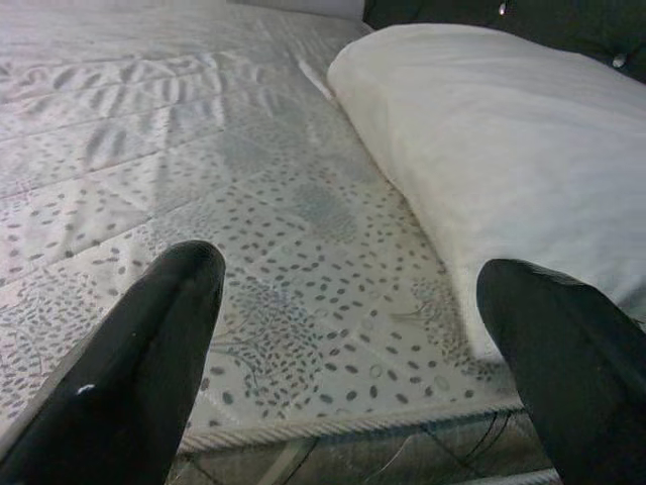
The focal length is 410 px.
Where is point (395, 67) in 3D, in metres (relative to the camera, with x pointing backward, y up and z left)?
(-0.522, 0.223, -0.084)

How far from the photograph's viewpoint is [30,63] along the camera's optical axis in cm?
57.9

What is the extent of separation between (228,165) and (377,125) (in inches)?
8.07

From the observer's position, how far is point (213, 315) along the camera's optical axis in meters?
0.095

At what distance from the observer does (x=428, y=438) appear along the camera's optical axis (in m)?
0.262

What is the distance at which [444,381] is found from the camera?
28.8 cm

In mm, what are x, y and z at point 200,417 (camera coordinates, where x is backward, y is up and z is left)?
(-231, -98, 72)

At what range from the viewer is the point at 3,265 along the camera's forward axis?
0.945 feet

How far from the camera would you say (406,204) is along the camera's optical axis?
18.81 inches

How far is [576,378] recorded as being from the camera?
0.222 feet

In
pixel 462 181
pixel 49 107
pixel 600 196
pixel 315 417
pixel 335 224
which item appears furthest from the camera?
pixel 49 107

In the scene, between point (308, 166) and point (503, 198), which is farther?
point (308, 166)

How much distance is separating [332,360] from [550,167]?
0.709ft

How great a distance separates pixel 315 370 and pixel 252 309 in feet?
0.213

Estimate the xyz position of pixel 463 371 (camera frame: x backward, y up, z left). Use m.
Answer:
(-0.299, -0.093, -0.097)

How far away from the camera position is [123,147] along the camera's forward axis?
448mm

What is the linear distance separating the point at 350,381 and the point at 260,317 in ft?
0.253

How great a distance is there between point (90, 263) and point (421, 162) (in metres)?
0.304

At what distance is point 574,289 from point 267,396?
8.28 inches

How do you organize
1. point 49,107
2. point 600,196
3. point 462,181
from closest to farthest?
point 600,196, point 462,181, point 49,107

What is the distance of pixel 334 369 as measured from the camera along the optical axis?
275mm

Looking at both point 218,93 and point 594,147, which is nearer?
point 594,147

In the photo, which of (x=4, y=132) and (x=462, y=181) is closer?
(x=462, y=181)
